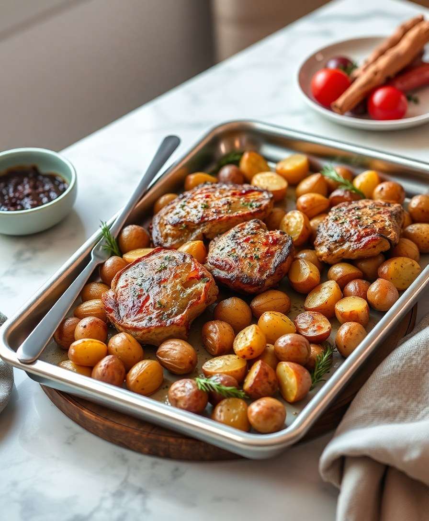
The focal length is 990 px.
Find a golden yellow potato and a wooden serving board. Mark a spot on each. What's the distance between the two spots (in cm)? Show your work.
Golden yellow potato: at (226, 367), depth: about 85.3 cm
Wooden serving board: at (190, 446), depth: about 82.2 cm
Offset across the image: about 6.9 cm
Depth offset = 85.3 - 82.2 = 3.1 cm
Straight-line distance = sqrt(offset across the image^2 + depth offset^2) = sqrt(6.9^2 + 3.1^2) = 7.6 cm
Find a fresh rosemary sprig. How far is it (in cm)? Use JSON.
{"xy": [219, 388], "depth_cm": 82.6}
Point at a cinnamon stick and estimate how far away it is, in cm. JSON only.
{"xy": [387, 44], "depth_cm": 130.6}
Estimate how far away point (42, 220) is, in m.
1.06
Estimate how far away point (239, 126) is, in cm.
116.8
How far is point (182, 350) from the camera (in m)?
0.86
